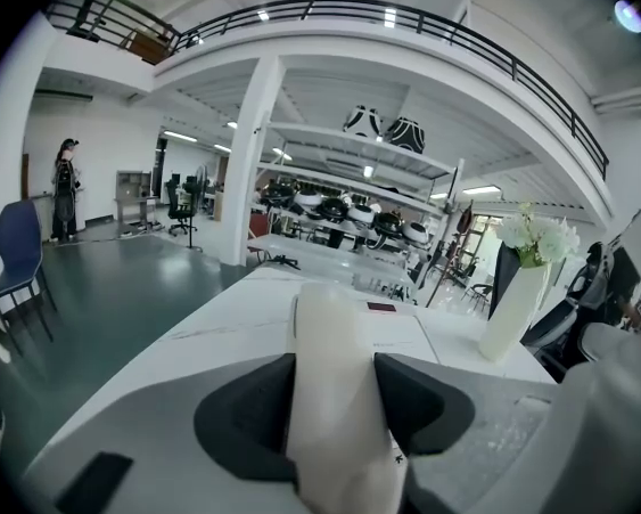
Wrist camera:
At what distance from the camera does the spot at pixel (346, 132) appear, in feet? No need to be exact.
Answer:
5ft.
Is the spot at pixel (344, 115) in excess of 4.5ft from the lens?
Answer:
Yes
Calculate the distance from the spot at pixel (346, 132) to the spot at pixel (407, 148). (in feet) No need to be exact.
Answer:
Roughly 2ft.
